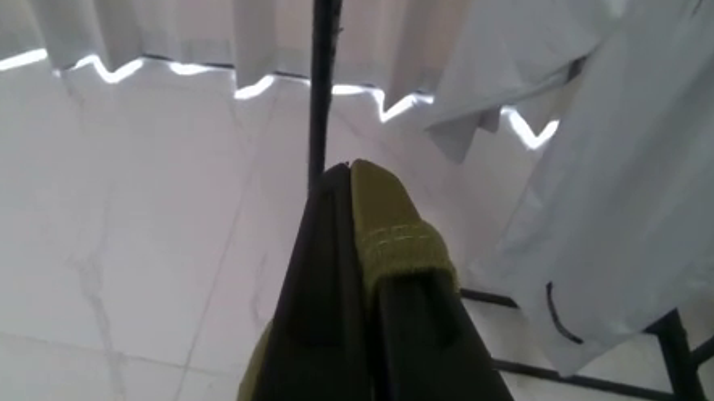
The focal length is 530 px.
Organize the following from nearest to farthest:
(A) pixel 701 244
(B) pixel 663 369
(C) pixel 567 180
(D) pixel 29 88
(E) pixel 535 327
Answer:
(A) pixel 701 244 < (C) pixel 567 180 < (E) pixel 535 327 < (B) pixel 663 369 < (D) pixel 29 88

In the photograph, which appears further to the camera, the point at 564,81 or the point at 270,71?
the point at 270,71

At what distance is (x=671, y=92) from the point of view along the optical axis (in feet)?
1.898

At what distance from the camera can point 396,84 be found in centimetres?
142.5

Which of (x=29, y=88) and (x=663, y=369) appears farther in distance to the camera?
(x=29, y=88)

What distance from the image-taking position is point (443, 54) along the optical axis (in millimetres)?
1421

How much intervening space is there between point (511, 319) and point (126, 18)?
3.934 feet

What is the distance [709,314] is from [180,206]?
1161 mm

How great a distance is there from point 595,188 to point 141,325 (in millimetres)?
803

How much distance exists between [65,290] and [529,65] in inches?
36.26

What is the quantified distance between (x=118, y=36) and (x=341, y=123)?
2.122ft

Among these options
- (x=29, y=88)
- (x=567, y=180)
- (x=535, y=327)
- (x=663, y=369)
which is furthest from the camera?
(x=29, y=88)

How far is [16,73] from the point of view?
1379mm

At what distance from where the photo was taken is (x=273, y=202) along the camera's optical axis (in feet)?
3.974

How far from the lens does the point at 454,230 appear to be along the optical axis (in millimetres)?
1240

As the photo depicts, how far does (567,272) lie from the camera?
2.610 ft

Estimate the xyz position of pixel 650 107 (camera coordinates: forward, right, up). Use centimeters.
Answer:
(60.6, 31.8, 10.2)

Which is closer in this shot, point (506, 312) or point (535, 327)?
point (535, 327)

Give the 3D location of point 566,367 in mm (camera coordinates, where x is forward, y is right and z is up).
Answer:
(866, 327, -264)

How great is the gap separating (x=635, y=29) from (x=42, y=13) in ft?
4.418

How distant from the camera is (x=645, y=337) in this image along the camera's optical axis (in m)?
1.107

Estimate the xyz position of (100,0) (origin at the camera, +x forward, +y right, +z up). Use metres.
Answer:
(1.271, -0.645, 0.505)

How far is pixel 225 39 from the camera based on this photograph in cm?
138.8
